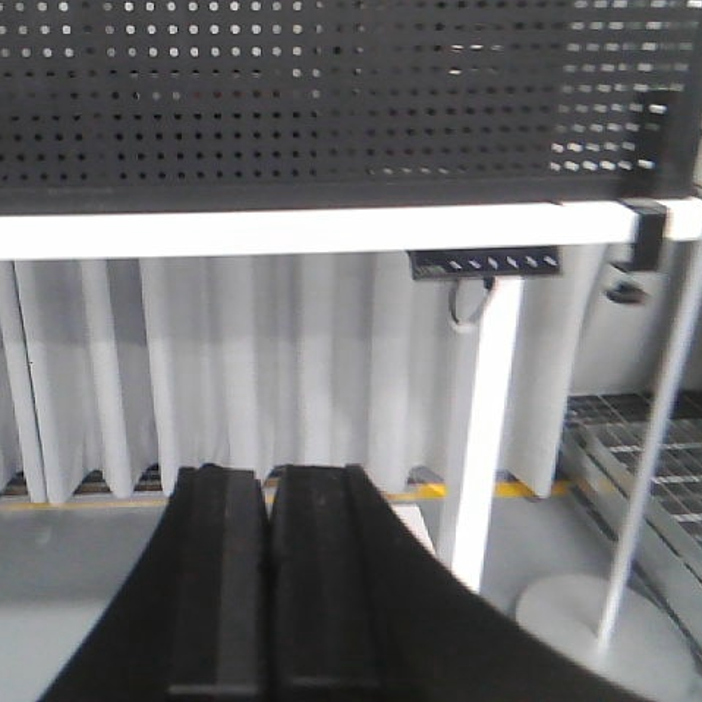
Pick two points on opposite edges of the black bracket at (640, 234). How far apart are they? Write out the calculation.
Real size ~ 6.3 cm
Opposite edges: (635, 271), (646, 199)
Apparent size = sqrt((646 - 635)**2 + (271 - 199)**2) = 73 px
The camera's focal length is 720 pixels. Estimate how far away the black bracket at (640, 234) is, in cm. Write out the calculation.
Distance = focal length * real size / apparent size = 720 * 6.3 / 73 = 62.1 cm
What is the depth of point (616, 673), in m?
1.158
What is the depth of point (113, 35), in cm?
56.3
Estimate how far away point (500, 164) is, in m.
0.630
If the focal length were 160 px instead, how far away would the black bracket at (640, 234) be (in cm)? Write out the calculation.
Distance = focal length * real size / apparent size = 160 * 6.3 / 73 = 13.8 cm
